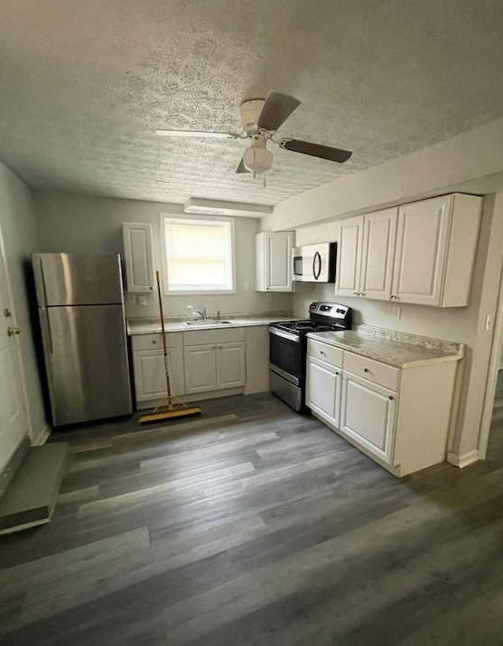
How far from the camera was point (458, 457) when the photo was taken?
7.97 feet

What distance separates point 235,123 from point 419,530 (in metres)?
2.76

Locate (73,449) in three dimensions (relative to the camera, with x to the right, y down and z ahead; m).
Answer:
(-1.61, 1.16, 2.88)

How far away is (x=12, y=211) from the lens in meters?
2.89

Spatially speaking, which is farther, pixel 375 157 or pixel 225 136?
pixel 375 157

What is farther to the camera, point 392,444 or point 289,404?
point 289,404

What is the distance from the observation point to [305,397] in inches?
135

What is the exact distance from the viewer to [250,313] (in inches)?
188

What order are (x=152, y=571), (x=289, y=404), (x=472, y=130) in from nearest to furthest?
(x=152, y=571) < (x=472, y=130) < (x=289, y=404)

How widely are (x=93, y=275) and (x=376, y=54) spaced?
2847 mm

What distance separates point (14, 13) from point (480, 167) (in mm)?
2357

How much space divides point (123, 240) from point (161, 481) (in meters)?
2.76

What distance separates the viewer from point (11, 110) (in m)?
1.91

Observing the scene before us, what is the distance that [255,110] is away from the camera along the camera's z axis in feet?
5.65

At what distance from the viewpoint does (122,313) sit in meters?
3.34

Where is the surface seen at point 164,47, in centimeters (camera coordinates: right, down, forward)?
(-35, -111, 136)

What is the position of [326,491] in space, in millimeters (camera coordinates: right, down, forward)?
(553, 1238, 2205)

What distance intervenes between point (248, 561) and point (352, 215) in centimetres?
299

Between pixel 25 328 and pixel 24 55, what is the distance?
2.23m

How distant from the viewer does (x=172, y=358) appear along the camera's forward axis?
3.77m

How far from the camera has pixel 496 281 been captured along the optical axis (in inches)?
89.9

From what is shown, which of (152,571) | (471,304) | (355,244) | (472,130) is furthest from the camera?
(355,244)
